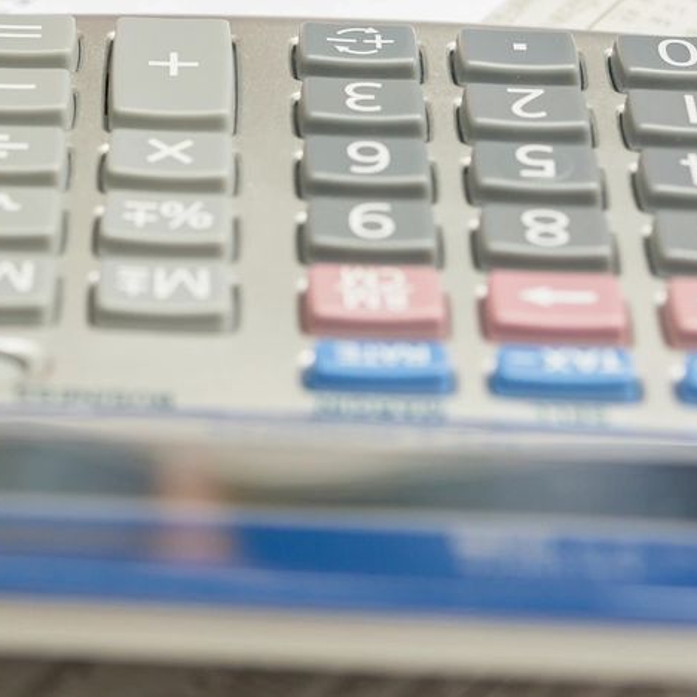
Measured from the camera, the calculator keypad at pixel (375, 205) is 31.0 cm away.
From one end to the other, the blue tax key at pixel (381, 366) is roughly 1.4 cm.
